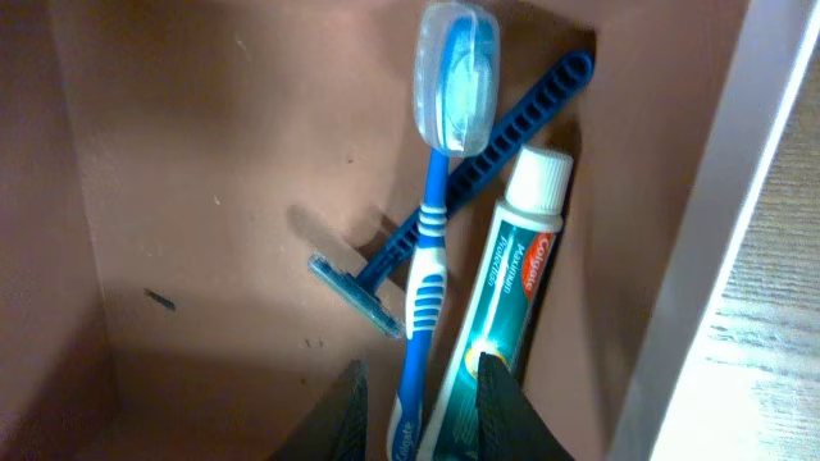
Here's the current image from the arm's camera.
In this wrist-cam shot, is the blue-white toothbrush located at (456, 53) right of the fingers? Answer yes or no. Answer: Yes.
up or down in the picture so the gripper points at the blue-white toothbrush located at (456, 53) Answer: That's a move up.
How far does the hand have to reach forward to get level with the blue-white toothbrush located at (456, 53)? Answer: About 4.2 cm along the axis.
